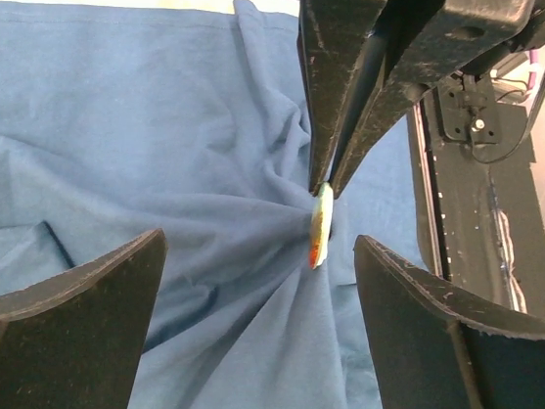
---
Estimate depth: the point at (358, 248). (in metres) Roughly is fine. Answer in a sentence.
The depth of the point at (358, 248) is 0.14 meters.

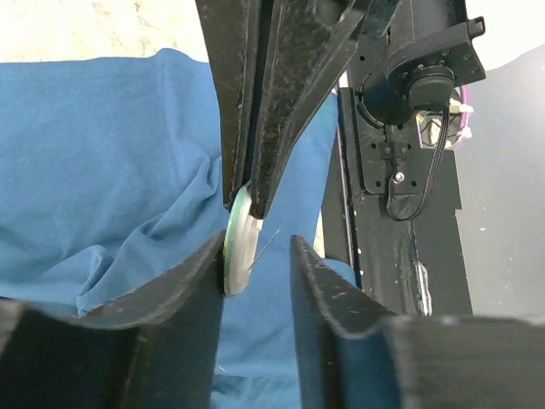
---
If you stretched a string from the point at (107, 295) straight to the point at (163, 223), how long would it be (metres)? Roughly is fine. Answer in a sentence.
Measured in 3D, the distance from the point at (107, 295) to the point at (163, 223) is 0.09 meters.

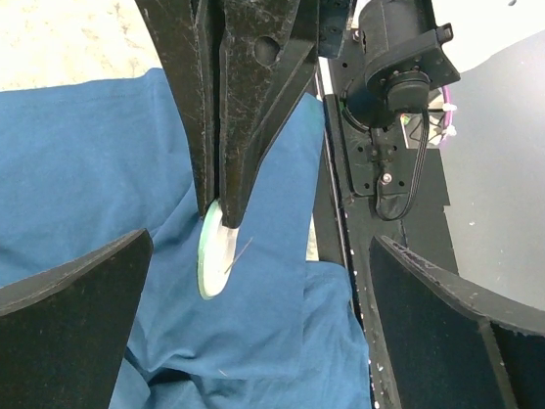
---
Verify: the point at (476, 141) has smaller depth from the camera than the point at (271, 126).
no

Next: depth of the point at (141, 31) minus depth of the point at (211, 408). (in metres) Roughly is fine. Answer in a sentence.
With the point at (211, 408) set to zero depth, the point at (141, 31) sits at 0.09 meters.

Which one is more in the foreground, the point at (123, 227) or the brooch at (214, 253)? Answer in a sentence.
Of the brooch at (214, 253) and the point at (123, 227), the one nearer the lens is the brooch at (214, 253).

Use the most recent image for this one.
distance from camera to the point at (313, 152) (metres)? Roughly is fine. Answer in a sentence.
Relative to the camera, the point at (313, 152) sits at a depth of 0.40 meters.

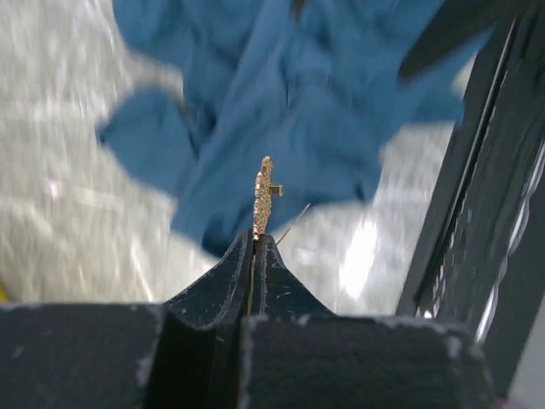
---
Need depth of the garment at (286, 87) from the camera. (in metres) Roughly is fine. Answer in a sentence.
The depth at the garment at (286, 87) is 0.31 meters.

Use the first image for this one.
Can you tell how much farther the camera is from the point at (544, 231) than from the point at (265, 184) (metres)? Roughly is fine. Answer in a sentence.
The distance from the camera to the point at (544, 231) exceeds that to the point at (265, 184) by 0.05 meters.

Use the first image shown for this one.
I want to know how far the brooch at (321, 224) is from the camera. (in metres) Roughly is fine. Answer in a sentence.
From the lens, the brooch at (321, 224) is about 0.17 meters away.

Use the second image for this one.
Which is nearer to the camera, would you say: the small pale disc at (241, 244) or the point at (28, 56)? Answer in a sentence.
Weighing the small pale disc at (241, 244) against the point at (28, 56) for camera distance, the nearer is the small pale disc at (241, 244).

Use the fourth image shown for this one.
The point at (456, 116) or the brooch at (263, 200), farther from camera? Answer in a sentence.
Between the brooch at (263, 200) and the point at (456, 116), the one that lies farther from the camera is the point at (456, 116).

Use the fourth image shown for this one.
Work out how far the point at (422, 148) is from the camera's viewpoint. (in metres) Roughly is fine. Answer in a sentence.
The camera is separated from the point at (422, 148) by 0.41 meters.

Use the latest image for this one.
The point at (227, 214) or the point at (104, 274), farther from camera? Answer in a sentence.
Given the point at (227, 214) and the point at (104, 274), the farther one from the lens is the point at (104, 274).

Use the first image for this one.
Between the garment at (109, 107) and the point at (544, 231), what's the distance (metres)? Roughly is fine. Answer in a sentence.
Taking depth into account, the garment at (109, 107) and the point at (544, 231) are 0.43 meters apart.

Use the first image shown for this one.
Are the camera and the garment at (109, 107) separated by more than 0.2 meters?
yes

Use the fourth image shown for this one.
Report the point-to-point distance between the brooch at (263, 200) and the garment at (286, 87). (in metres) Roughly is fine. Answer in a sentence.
The distance from the brooch at (263, 200) to the garment at (286, 87) is 0.19 meters.

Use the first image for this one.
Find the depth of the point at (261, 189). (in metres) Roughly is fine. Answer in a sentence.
Along the camera's viewing axis, the point at (261, 189) is 0.32 meters out.

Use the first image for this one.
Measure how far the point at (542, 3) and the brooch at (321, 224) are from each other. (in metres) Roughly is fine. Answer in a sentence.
The direct distance between the point at (542, 3) and the brooch at (321, 224) works out to 0.27 meters.

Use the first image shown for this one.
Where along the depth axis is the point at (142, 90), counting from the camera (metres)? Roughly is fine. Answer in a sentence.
By my estimate, the point at (142, 90) is 0.32 meters from the camera.

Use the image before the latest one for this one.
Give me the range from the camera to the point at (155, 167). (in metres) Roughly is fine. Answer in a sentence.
The range from the camera to the point at (155, 167) is 0.36 meters.

